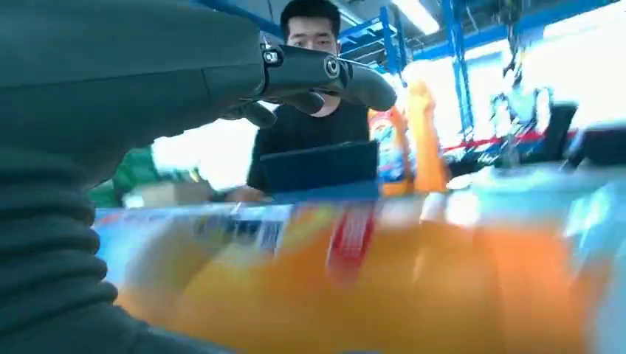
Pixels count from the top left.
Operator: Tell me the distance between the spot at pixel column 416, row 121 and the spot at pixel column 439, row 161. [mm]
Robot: 109 millimetres.
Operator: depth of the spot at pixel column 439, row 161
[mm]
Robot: 733 millimetres.
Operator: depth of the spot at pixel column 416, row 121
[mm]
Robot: 754 millimetres.
